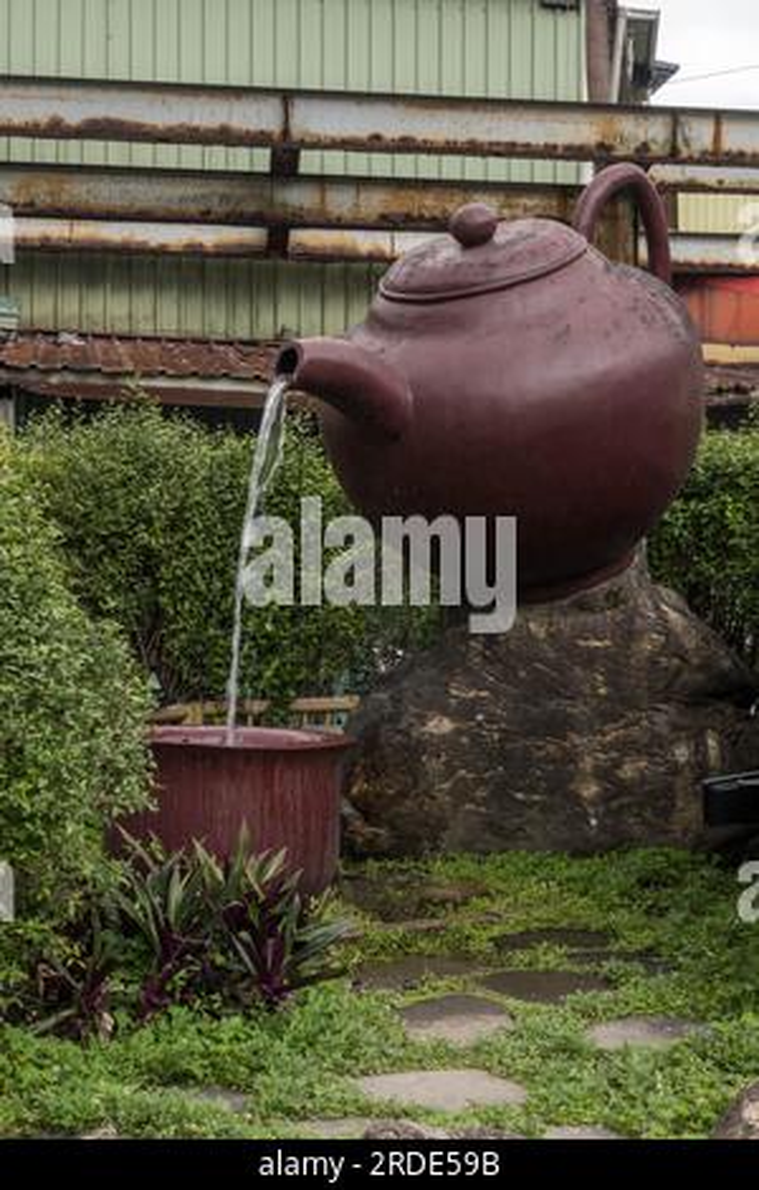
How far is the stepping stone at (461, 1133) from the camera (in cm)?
334.0
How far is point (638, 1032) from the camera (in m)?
4.609
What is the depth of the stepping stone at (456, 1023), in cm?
480.9
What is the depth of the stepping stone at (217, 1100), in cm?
395.0
